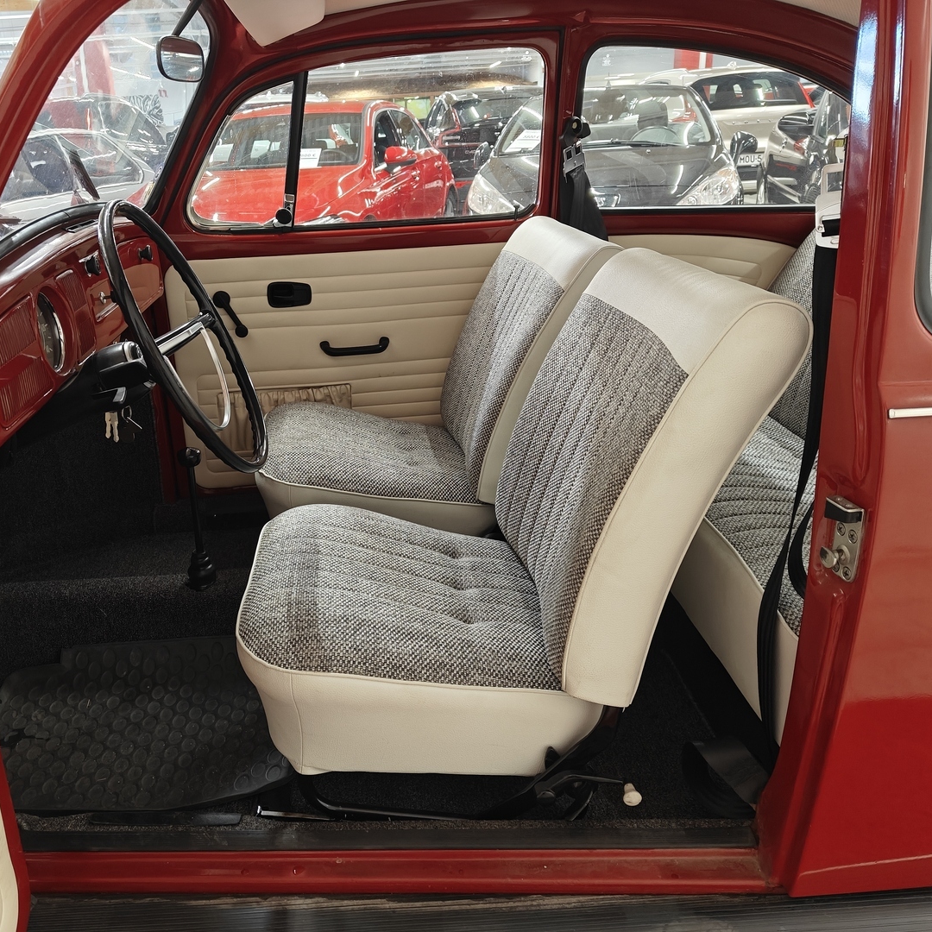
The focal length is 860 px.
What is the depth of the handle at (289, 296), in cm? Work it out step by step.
Endpoints: (266, 294), (312, 294)
True span ≈ 10.8 cm
Apparent span = 312 - 266 = 46 px
Depth = focal length × true span / apparent span = 860 × 10.8 / 46 = 201.9 cm
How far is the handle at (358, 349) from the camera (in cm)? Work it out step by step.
Endpoints: (320, 348), (389, 343)
True span ≈ 16.6 cm
Apparent span = √((389 - 320)² + (348 - 343)²) = 69 px
Depth = focal length × true span / apparent span = 860 × 16.6 / 69 = 206.9 cm
